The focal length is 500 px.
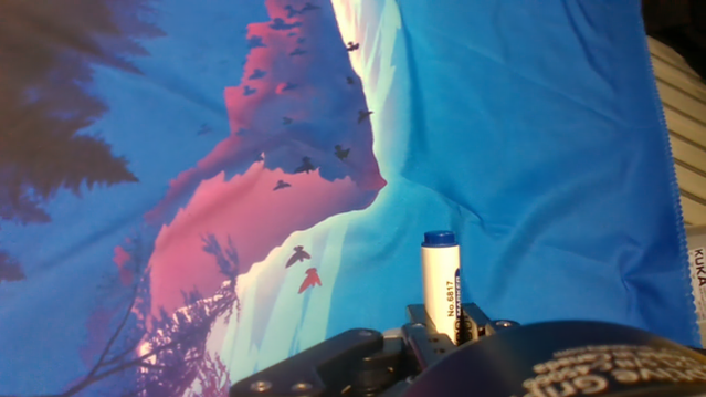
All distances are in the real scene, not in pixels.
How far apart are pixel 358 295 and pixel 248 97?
0.598 feet

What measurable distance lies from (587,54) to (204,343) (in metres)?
0.56

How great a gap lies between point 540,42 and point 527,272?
309 mm

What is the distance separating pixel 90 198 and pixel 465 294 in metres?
0.28

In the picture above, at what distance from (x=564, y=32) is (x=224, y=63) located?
43.5 cm

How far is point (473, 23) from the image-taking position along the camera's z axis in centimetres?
56.6

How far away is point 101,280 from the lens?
12.09 inches

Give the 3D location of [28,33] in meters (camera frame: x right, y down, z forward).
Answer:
(-0.233, -0.118, 0.362)

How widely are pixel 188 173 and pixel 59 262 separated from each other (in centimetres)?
9.9

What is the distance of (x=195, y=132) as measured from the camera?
14.82 inches

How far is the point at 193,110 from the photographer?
0.38 metres

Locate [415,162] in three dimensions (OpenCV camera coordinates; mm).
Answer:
(55, -32, 438)

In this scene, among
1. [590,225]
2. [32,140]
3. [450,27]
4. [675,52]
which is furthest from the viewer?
[675,52]

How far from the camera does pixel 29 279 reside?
294 millimetres

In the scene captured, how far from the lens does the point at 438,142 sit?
18.24 inches

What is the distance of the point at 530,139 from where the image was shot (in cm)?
51.3

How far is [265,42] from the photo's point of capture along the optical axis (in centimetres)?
44.3

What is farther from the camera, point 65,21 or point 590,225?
point 590,225

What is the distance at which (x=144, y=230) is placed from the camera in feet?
1.08

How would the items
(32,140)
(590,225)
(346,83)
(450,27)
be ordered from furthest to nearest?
(450,27) → (590,225) → (346,83) → (32,140)

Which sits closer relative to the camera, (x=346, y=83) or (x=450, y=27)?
(x=346, y=83)

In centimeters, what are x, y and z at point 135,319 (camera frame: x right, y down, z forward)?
(-13.2, 7.3, 30.5)
